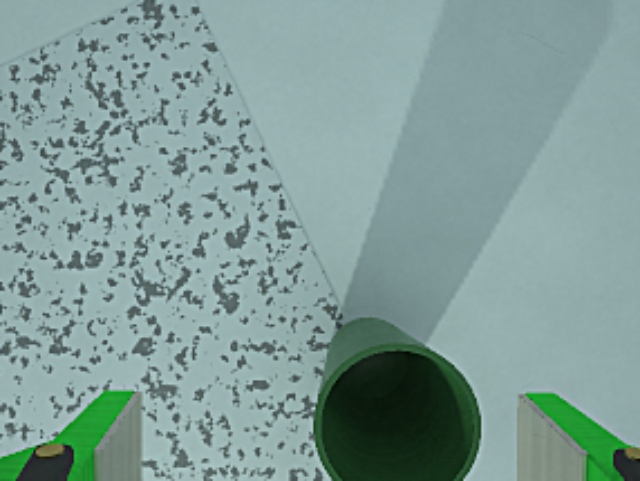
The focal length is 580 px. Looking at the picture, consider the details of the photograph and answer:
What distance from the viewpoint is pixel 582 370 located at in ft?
1.133

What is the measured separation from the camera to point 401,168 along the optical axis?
33.0cm

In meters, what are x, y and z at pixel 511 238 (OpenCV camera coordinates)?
(0.109, -0.003, 0.336)

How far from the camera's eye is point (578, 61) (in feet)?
1.077

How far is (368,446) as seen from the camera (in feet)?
0.946

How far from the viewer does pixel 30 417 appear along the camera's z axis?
1.096ft

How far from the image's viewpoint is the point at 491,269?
0.338m

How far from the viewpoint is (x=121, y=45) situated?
1.036 ft

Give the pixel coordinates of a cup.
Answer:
[392,419]

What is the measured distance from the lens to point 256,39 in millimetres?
319
